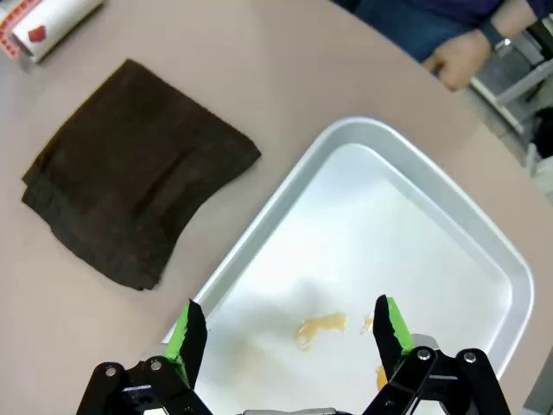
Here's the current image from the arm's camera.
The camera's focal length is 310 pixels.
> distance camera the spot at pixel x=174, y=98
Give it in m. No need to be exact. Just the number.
0.26
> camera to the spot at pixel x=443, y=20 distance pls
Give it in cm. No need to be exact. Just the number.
36
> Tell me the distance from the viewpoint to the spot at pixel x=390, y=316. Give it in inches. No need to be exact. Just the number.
4
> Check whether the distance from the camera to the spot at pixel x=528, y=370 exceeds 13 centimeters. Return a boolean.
True
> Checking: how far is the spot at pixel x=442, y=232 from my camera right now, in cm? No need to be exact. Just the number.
27
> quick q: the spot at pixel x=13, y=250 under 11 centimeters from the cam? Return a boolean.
False
